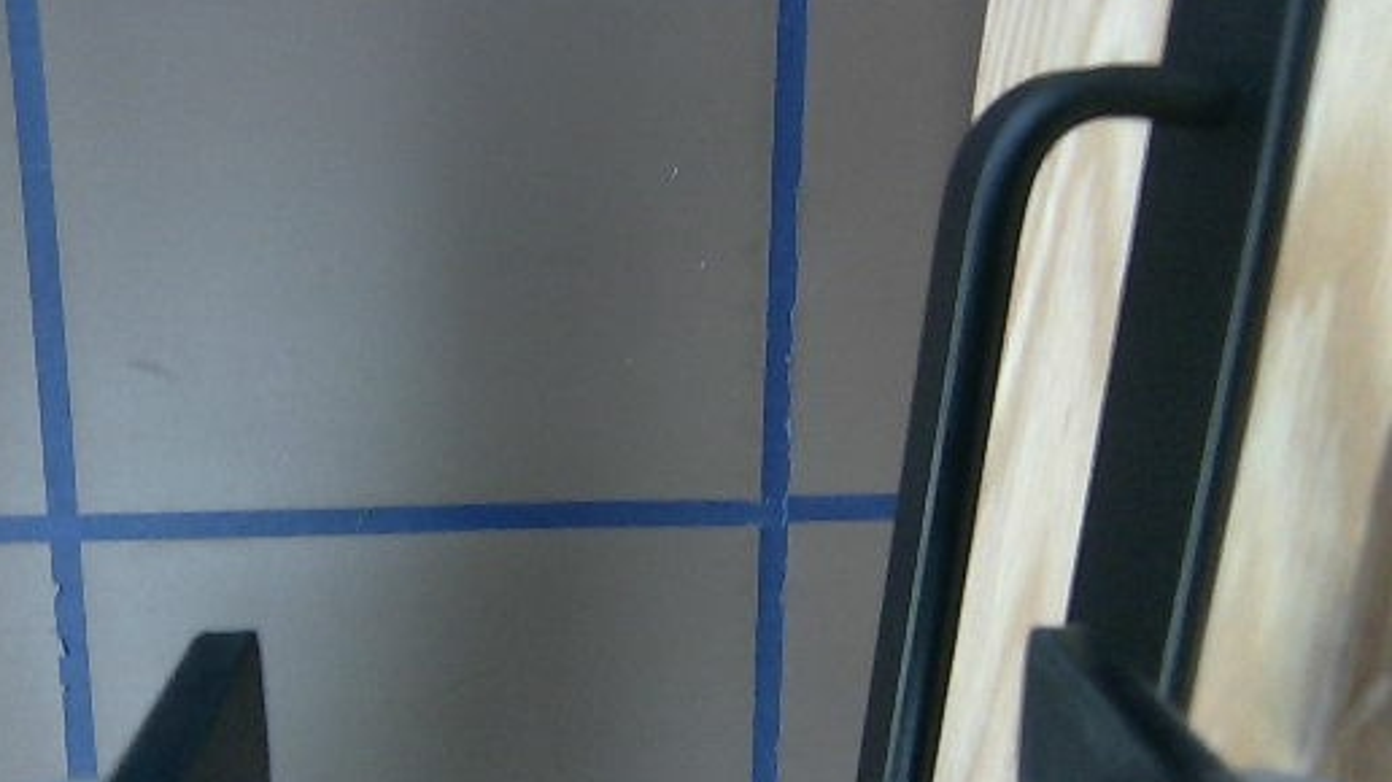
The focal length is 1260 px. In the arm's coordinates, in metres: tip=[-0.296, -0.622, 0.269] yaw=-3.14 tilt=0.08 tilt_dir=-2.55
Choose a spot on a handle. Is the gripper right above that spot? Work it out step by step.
Handle: at (1180, 384)
Where the gripper would land: (548, 344)
Gap right in the image: about 0.082 m
Gap up in the image: about 0.029 m (measured parallel to the ground, though from here the point appears below the landing spot)
Image right, in the arm's axes = (cos(yaw), sin(yaw)) = (cos(-3.14), sin(-3.14)) = (-1.000, -0.002)
Image up, in the arm's axes = (-sin(yaw), cos(yaw)) = (0.002, -1.000)
Move = gap right * image right + gap up * image up = 0.082 * (-1.000, -0.002) + 0.029 * (0.002, -1.000) = (-0.082, -0.029) m
Goal = tip + move = (-0.296, -0.622) + (-0.082, -0.029) = (-0.378, -0.651) m
Length of the move = sqrt((-0.082)^2 + (-0.029)^2) = 0.087 m
Lined up (within 0.02 m)? 0.087 >= 0.02, so no
